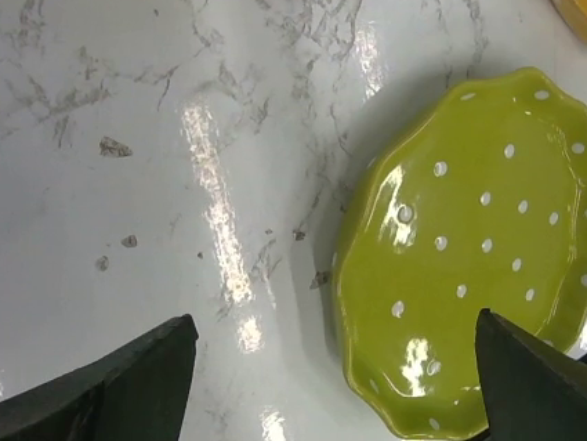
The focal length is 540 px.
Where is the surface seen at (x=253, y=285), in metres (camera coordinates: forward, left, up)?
(0.232, 0.017, -0.028)

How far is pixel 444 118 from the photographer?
0.804ft

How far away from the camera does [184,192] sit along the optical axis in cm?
21.0

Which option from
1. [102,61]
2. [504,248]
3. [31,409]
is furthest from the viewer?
[504,248]

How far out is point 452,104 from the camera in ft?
0.786

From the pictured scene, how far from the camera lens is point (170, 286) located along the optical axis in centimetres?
21.4

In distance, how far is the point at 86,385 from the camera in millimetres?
95

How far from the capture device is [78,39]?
183mm

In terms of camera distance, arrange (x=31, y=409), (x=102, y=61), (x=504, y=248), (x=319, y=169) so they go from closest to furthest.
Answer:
(x=31, y=409)
(x=102, y=61)
(x=319, y=169)
(x=504, y=248)

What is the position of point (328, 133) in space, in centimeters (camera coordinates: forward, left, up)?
(23.4, -1.5, 3.7)

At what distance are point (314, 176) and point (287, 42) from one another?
0.055 m

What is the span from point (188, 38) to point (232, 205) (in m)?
0.063

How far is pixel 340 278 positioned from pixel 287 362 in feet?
0.172

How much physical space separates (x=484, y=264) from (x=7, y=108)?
0.745 feet

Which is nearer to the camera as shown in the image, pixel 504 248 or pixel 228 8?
pixel 228 8

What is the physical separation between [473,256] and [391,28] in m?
0.122

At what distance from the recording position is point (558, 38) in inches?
11.48

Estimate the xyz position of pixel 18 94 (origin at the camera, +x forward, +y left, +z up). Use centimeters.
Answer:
(17.8, 8.5, 3.9)

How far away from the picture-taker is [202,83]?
0.205m

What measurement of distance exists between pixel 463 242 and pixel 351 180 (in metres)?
0.074

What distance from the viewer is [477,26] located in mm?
262

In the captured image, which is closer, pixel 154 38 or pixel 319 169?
pixel 154 38

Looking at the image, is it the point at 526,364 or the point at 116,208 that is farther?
the point at 116,208
